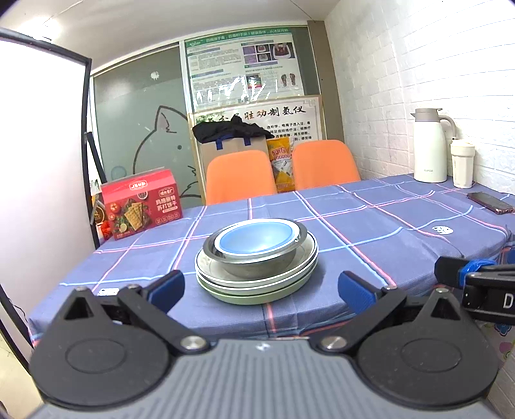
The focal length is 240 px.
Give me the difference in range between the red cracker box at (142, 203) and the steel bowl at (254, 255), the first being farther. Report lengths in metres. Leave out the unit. 0.340
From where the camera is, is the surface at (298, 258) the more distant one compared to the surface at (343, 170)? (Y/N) N.
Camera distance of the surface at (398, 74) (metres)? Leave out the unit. 0.811
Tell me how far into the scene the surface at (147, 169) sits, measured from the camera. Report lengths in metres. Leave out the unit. 1.635
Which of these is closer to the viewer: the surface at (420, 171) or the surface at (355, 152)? surface at (420, 171)
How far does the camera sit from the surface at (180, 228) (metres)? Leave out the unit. 0.599
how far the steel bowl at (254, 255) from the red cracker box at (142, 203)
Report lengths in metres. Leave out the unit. 0.483
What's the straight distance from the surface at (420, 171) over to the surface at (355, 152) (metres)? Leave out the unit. 0.864
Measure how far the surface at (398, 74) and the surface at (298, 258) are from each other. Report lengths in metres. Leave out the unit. 1.008
